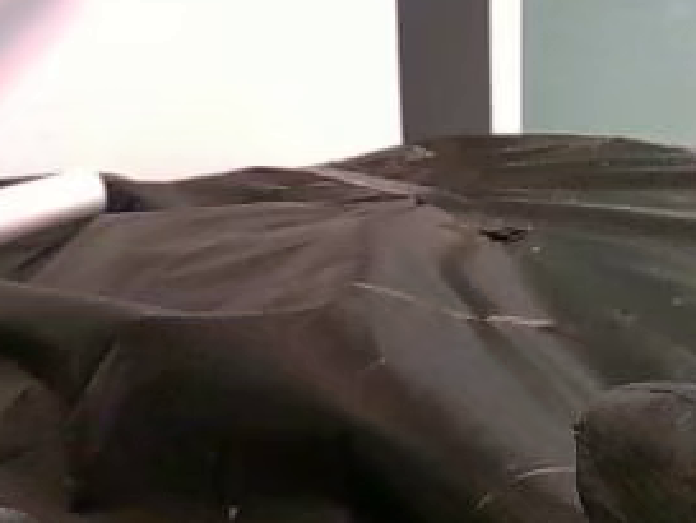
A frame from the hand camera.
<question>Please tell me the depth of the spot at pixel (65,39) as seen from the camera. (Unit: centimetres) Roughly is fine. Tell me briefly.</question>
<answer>Somewhere near 67 centimeters.</answer>
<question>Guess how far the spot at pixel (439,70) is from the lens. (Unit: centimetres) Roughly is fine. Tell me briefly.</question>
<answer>78 centimeters, roughly.</answer>
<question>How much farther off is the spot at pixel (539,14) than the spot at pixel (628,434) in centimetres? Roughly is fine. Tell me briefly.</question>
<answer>74 centimeters, approximately.</answer>
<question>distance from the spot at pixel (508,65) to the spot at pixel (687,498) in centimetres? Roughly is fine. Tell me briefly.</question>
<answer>It comes to 75 centimeters.</answer>
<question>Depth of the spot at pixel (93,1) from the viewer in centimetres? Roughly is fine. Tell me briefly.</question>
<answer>Roughly 67 centimeters from the viewpoint.</answer>
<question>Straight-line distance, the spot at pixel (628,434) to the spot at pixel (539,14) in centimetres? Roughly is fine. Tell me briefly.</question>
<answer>Close to 77 centimeters.</answer>
